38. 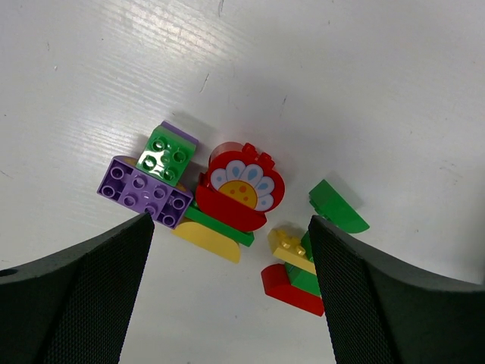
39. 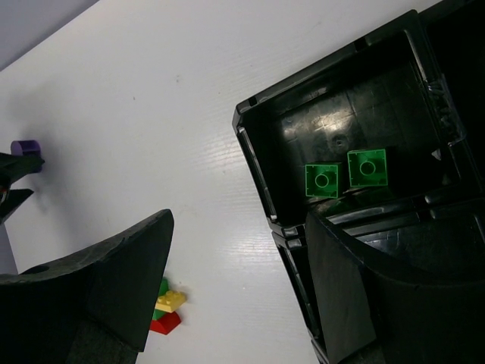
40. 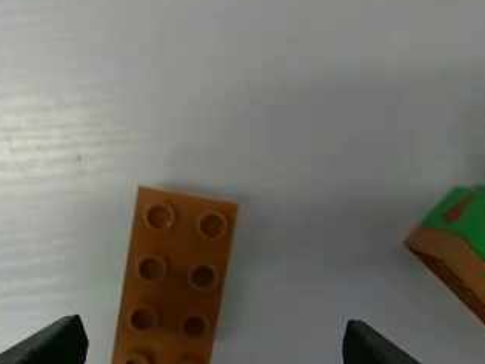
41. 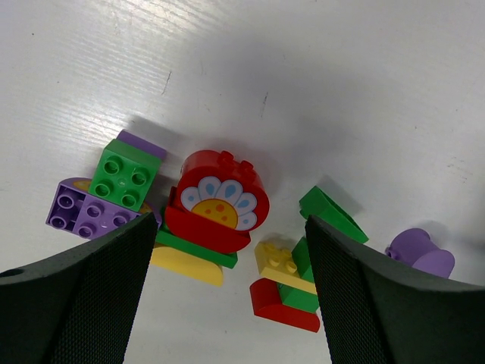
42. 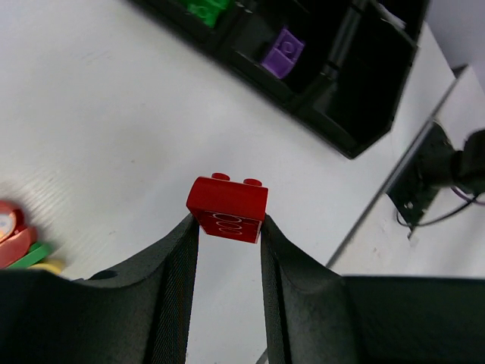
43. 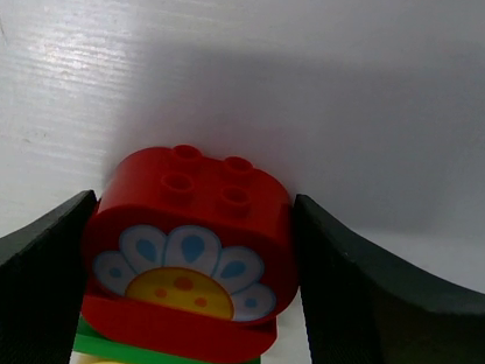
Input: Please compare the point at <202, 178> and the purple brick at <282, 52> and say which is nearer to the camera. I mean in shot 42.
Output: point at <202, 178>
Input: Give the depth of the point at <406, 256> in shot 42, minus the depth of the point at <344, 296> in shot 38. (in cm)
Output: 41.3
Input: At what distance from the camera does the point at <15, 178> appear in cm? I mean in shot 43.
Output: 15.7
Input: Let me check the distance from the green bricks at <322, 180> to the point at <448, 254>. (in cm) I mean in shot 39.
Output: 12.8
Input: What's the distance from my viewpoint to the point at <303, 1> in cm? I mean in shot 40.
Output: 21.4
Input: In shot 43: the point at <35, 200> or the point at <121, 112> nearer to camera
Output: point at <121, 112>
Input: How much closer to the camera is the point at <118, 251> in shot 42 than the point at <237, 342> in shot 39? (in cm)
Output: 9.2
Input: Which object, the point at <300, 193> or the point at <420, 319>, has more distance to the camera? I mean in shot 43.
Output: point at <300, 193>
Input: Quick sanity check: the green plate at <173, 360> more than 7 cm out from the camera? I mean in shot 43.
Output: Yep.
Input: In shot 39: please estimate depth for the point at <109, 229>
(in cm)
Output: 48.7
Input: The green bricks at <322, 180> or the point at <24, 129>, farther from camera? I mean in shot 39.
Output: point at <24, 129>
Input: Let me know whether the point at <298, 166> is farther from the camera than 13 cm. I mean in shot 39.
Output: Yep.
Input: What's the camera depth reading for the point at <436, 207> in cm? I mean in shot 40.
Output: 22.3
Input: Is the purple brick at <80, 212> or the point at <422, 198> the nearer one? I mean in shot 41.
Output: purple brick at <80, 212>
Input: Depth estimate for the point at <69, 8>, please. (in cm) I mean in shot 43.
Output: 12.3
